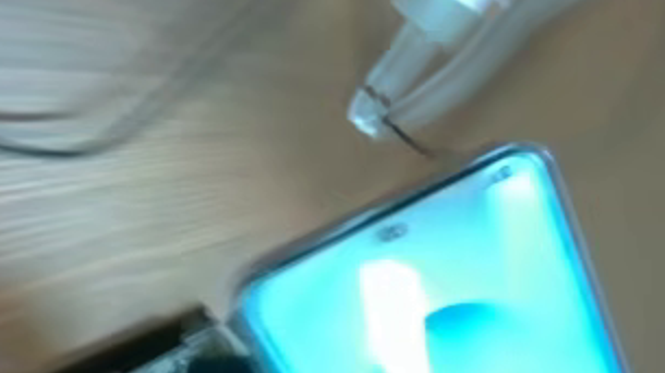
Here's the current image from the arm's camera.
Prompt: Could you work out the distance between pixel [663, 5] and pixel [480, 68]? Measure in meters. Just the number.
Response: 0.245

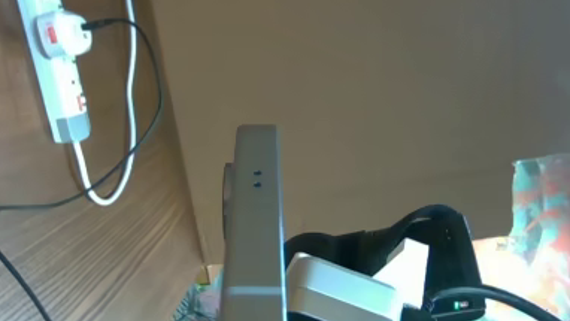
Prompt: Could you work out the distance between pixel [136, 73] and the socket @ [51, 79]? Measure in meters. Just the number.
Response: 0.273

